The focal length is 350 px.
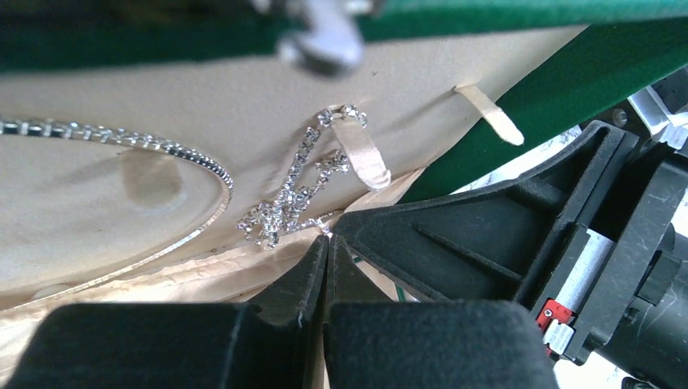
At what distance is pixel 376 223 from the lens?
6.34 inches

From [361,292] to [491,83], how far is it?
69 millimetres

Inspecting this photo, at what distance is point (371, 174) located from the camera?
0.082m

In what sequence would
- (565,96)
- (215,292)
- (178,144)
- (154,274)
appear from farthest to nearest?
(215,292) → (154,274) → (565,96) → (178,144)

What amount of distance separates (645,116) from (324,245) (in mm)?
160

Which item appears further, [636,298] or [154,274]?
[154,274]

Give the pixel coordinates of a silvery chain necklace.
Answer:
(284, 207)

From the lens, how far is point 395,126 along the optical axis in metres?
0.109

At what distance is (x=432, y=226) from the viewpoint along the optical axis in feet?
0.508

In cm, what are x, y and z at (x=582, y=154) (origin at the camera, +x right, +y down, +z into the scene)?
(10.0, -1.9, 14.8)

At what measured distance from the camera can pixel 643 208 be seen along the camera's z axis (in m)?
0.118

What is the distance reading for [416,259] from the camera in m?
0.151

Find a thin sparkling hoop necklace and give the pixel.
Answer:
(174,150)

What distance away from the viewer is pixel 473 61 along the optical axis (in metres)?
0.085

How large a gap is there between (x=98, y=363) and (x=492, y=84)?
0.107m

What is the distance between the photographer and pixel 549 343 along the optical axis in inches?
4.29

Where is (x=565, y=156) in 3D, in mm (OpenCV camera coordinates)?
(90, -17, 144)

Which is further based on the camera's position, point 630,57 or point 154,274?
point 154,274
